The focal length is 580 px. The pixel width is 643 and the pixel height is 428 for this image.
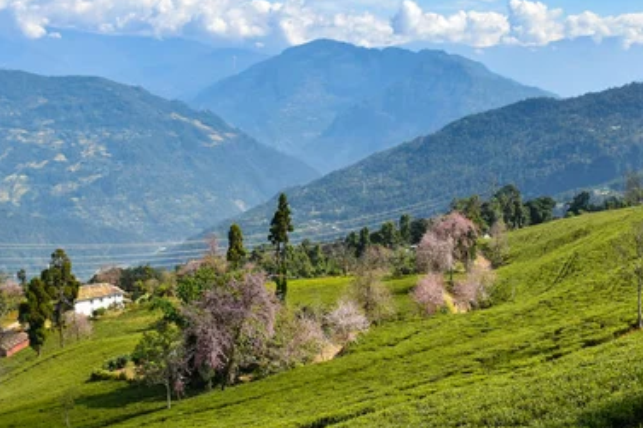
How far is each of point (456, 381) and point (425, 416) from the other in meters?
8.64

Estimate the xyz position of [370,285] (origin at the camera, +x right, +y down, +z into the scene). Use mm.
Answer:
(6789, 9670, 76818)

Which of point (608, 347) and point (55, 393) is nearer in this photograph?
point (608, 347)

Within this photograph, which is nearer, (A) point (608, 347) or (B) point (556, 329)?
(A) point (608, 347)

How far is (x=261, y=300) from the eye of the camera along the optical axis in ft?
180

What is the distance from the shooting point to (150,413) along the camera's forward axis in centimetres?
5165

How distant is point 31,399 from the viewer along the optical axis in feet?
219

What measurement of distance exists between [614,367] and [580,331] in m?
15.9

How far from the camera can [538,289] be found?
7407 cm

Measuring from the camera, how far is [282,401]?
42194 millimetres

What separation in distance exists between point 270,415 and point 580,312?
83.9 feet

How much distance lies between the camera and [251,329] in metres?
56.2

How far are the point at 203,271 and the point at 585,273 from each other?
155ft

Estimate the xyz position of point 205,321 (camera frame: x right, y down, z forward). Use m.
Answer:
(-10.12, 9.66, 53.14)

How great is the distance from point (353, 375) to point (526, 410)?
25.4 m

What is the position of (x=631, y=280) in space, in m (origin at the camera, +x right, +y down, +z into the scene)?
(30.25, 6.55, 52.76)

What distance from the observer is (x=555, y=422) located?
56.9ft

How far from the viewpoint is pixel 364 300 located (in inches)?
3014

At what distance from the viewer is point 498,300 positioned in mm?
74382

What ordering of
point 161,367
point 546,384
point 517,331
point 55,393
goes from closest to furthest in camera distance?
1. point 546,384
2. point 517,331
3. point 161,367
4. point 55,393

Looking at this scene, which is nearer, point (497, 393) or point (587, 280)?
point (497, 393)

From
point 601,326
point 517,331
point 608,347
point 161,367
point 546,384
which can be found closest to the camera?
point 546,384

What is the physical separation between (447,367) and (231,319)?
23.7 metres
